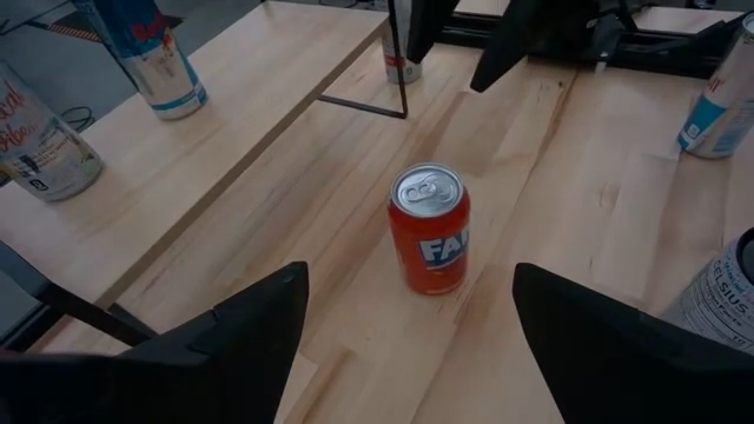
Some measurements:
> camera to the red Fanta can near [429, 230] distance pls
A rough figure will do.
Depth: 11 inches.
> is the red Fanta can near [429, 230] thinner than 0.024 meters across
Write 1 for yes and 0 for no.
0
